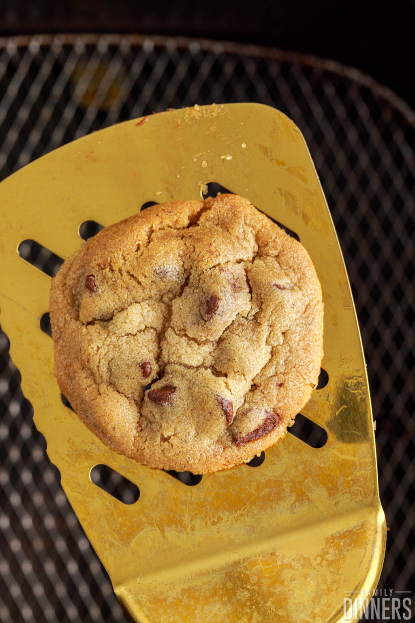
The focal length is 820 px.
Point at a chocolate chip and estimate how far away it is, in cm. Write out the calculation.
Location: (260, 430)
Opposite edges: (235, 445), (280, 415)
Apparent size = √((280 - 235)² + (445 - 415)²) = 54 px
Actual size ≈ 1.2 cm
Depth = focal length · actual size / apparent size = 820 · 1.2 / 54 = 18.2 cm
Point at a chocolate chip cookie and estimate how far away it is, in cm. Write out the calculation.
Location: (188, 333)
Opposite edges: (72, 406), (309, 258)
Apparent size = √((309 - 72)² + (406 - 258)²) = 279 px
Actual size ≈ 6.5 cm
Depth = focal length · actual size / apparent size = 820 · 6.5 / 279 = 19.1 cm
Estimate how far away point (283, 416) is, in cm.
19.5
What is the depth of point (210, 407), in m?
0.188
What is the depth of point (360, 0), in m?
0.263
